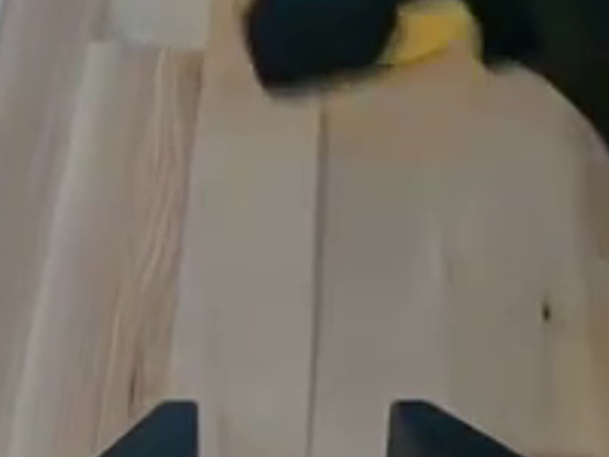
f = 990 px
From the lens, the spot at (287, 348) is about 312 mm away.
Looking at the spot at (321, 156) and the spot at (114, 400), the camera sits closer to the spot at (114, 400).
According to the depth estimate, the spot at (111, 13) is 380 mm from the camera.
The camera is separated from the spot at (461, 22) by 380 mm.
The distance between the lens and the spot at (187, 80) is 367 mm.
